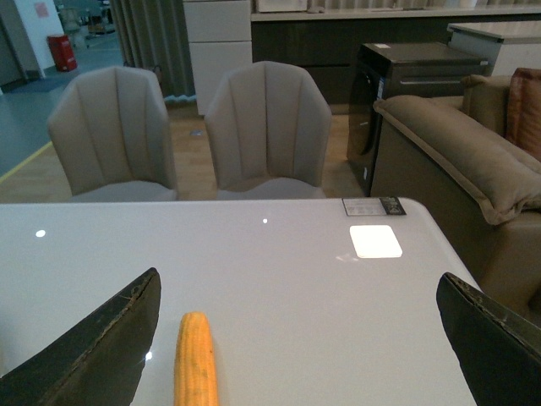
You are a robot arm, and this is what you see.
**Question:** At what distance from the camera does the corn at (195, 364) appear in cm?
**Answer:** 39.0 cm

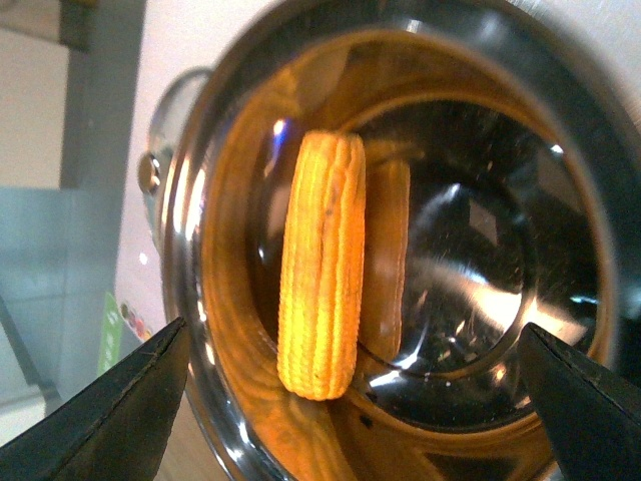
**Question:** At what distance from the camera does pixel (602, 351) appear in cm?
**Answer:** 11.1 cm

